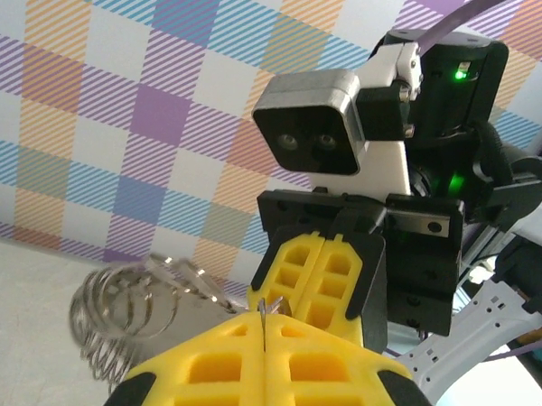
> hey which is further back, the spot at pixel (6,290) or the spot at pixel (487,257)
The spot at pixel (487,257)
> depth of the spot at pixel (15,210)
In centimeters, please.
About 66.4 cm
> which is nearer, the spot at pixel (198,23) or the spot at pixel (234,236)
The spot at pixel (198,23)
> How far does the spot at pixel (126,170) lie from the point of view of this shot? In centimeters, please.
About 64.2 cm
